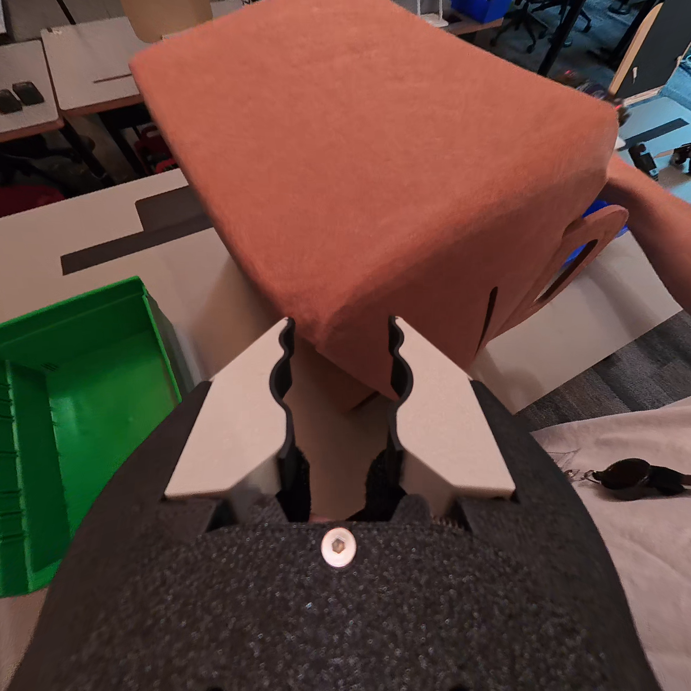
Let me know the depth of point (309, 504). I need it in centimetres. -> 37.5 centimetres.
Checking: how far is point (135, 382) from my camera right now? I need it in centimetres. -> 43.1 centimetres.
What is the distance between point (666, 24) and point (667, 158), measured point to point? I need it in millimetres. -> 467 millimetres.
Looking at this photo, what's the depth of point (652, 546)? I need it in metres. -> 0.203 metres.
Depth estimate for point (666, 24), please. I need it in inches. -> 33.2 inches.
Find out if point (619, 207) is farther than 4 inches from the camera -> Yes.
